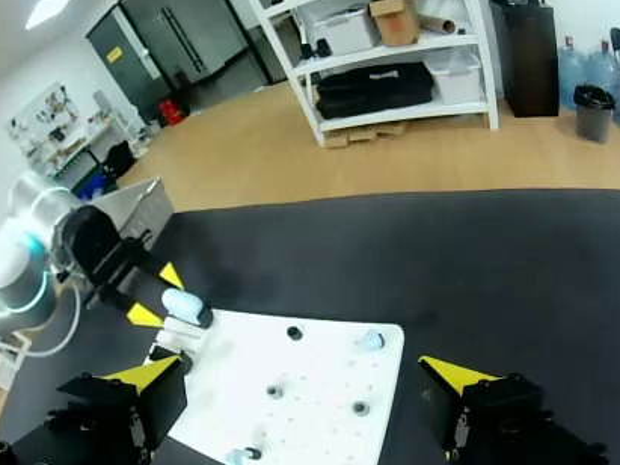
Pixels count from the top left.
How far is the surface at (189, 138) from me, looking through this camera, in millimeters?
About 3550 mm

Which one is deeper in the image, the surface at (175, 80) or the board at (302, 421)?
The surface at (175, 80)

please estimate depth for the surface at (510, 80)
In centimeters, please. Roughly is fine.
About 150 cm

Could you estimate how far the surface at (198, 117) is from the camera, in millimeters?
About 4107 mm

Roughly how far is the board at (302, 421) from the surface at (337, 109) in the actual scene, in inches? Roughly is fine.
About 77 in

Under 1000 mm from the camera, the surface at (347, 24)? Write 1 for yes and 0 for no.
0

